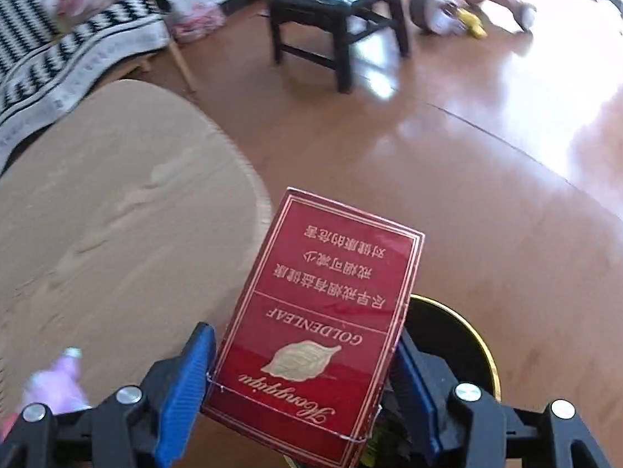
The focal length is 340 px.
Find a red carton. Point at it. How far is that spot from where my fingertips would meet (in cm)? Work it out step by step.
Where the fingertips would meet: pixel (301, 338), depth ~ 12.9 cm
Red carton: pixel (298, 374), depth ~ 10.0 cm
Forward = object depth - fingertip depth = 10.0 - 12.9 = -2.9 cm
Right of the fingertips ~ -0.1 cm
Down from the fingertips ~ 0.4 cm
Straight-line distance = sqrt(forward**2 + right**2 + down**2) = sqrt((-2.9)**2 + (-0.1)**2 + 0.4**2) = 2.9 cm
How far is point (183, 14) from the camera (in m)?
1.476
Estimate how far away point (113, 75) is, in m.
0.950
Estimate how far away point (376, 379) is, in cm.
9.6
